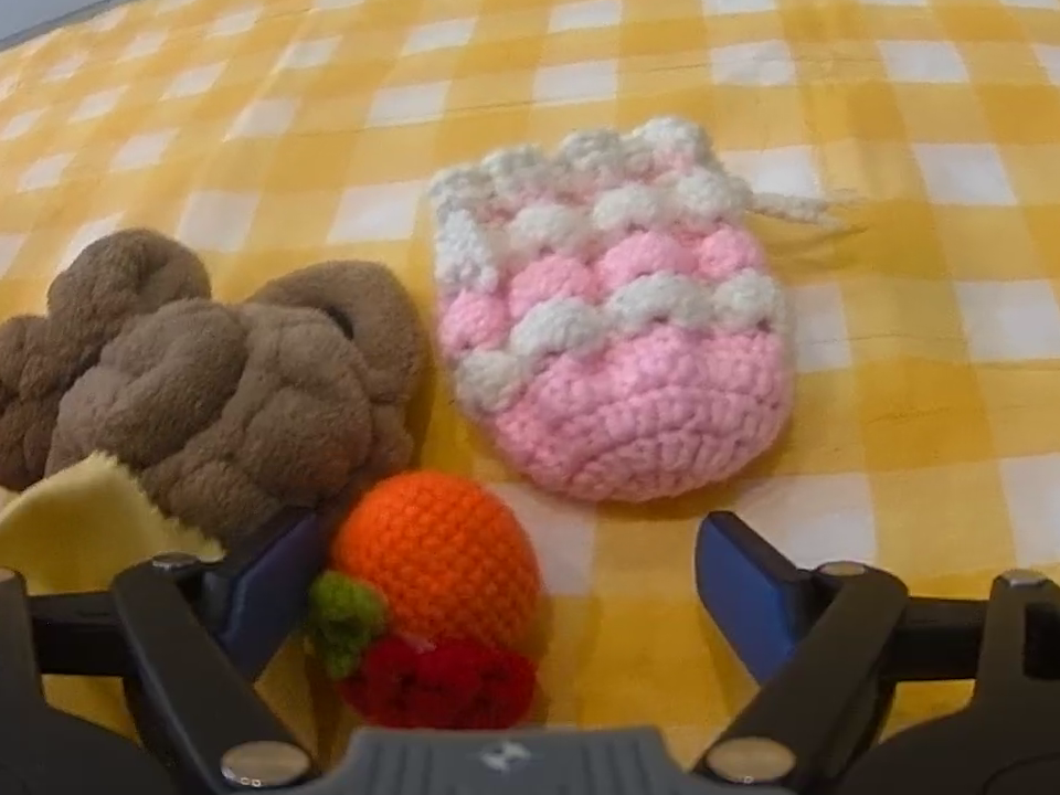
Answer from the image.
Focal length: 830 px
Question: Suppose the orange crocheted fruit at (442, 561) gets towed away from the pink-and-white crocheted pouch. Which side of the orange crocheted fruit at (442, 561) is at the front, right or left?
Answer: left

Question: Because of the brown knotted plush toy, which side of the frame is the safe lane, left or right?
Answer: right

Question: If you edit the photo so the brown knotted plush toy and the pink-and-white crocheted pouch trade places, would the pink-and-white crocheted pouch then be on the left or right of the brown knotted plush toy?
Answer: left

